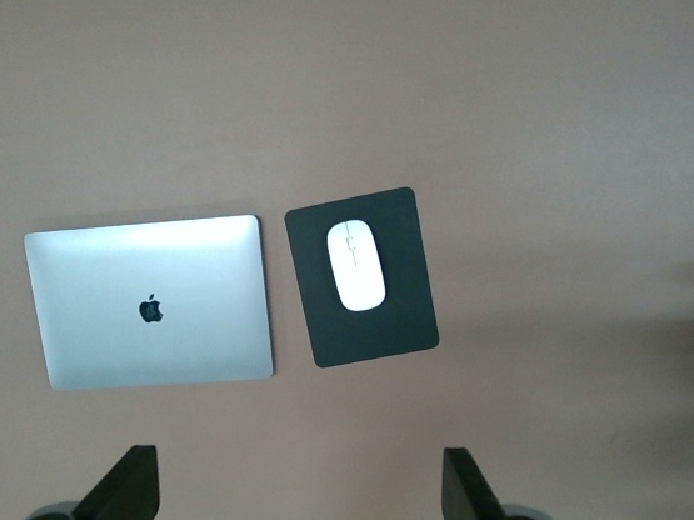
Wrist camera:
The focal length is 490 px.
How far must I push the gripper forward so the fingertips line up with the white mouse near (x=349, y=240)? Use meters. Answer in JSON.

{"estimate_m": 0.435}

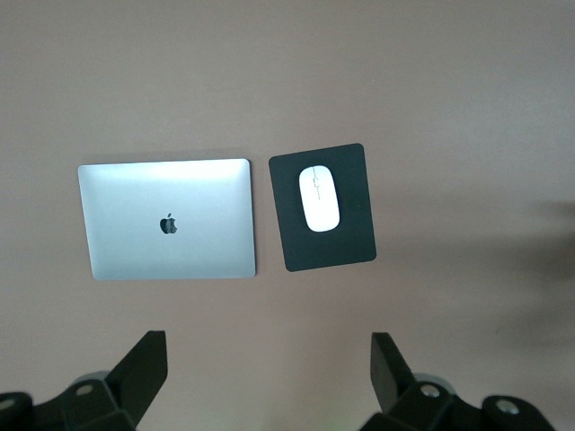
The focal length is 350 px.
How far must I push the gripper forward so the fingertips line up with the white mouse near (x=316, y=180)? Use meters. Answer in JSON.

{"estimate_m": 0.429}

